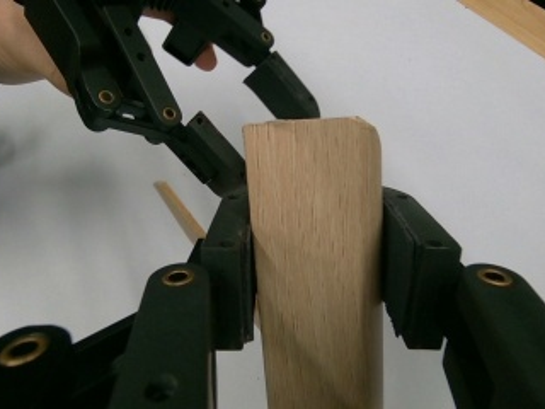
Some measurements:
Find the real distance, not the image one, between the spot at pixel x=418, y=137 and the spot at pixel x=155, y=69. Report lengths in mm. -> A string stretched from the spot at pixel x=418, y=137 to the spot at pixel x=155, y=69 would measure 220 mm.
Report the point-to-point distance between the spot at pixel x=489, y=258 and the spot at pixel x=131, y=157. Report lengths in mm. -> A string stretched from the spot at pixel x=489, y=258 to the spot at pixel x=131, y=157 would measure 270 mm.
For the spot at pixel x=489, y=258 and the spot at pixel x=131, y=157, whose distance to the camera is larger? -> From the camera's viewpoint, the farther of the spot at pixel x=489, y=258 and the spot at pixel x=131, y=157 is the spot at pixel x=131, y=157.
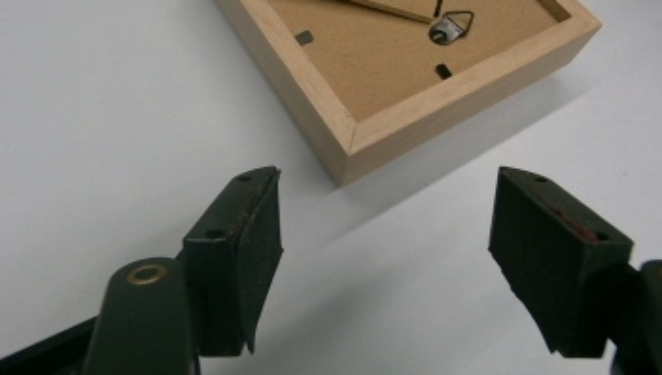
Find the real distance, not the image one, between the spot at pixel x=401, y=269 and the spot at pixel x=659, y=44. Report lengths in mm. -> A string stretched from the spot at pixel x=401, y=269 to the spot at pixel x=659, y=44 would measure 185 mm.
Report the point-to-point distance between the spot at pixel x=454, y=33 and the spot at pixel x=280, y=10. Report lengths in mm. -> A string stretched from the spot at pixel x=454, y=33 to the spot at pixel x=280, y=10 would measure 66 mm.
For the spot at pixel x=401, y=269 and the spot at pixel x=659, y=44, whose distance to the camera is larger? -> From the camera's viewpoint, the farther of the spot at pixel x=401, y=269 and the spot at pixel x=659, y=44 is the spot at pixel x=659, y=44.
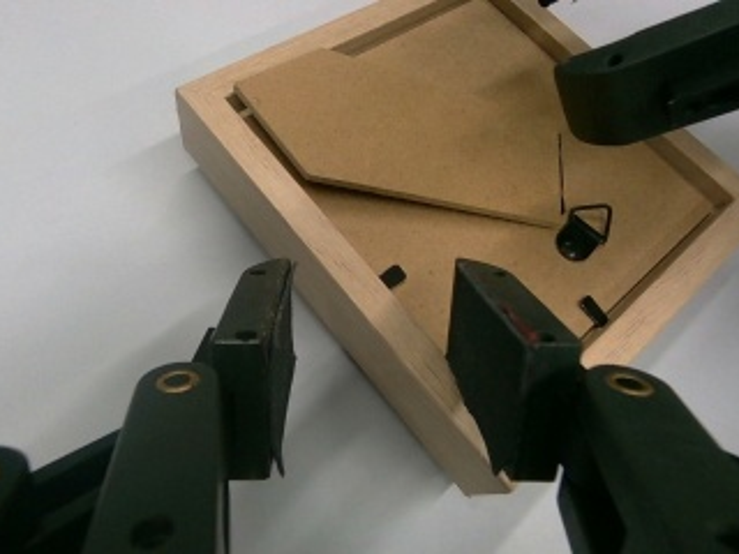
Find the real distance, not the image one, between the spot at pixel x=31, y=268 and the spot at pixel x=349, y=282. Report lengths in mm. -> A string stretched from the spot at pixel x=31, y=268 to the spot at pixel x=349, y=282 would measure 85 mm.
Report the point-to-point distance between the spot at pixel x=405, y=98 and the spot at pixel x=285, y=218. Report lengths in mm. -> A string stretched from the spot at pixel x=405, y=98 to the spot at pixel x=285, y=218 would measure 50 mm.
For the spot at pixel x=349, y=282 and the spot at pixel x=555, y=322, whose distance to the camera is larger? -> From the camera's viewpoint, the farther of the spot at pixel x=349, y=282 and the spot at pixel x=555, y=322 is the spot at pixel x=349, y=282.
